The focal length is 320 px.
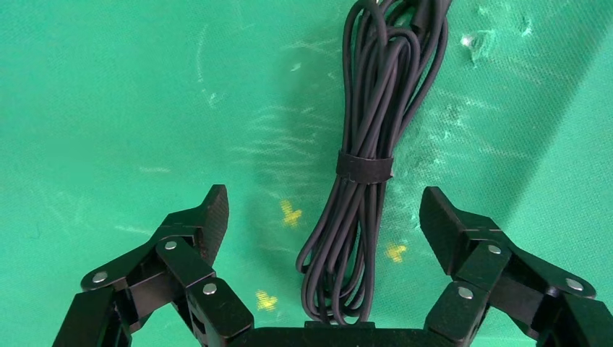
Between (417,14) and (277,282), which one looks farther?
(277,282)

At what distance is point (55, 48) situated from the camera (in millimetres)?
171

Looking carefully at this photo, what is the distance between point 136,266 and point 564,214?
0.655 feet

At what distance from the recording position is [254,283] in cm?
19.5

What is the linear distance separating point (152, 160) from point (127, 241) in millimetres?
59

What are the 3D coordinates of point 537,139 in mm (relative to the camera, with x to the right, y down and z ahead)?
(115, -19, 155)

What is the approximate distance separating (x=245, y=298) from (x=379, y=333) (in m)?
0.145

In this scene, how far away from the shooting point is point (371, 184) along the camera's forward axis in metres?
0.148

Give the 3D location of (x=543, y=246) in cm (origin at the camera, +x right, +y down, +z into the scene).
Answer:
(12.8, 3.8, 16.9)

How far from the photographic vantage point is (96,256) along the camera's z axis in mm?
203

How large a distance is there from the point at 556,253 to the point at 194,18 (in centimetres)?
22.8

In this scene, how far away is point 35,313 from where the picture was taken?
222 millimetres

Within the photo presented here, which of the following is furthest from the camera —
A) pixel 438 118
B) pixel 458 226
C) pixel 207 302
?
pixel 438 118

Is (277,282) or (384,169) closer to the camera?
(384,169)

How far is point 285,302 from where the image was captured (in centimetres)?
19.6

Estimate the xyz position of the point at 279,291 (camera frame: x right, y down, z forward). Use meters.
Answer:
(-0.017, 0.071, 0.195)

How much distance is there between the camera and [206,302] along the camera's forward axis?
82mm

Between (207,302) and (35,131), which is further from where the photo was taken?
(35,131)

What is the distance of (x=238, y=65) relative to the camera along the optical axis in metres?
0.162

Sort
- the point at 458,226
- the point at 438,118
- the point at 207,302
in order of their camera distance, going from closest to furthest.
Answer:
the point at 207,302 < the point at 458,226 < the point at 438,118

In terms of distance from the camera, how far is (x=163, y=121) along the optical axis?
17.4 cm

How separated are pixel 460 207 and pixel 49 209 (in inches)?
9.76
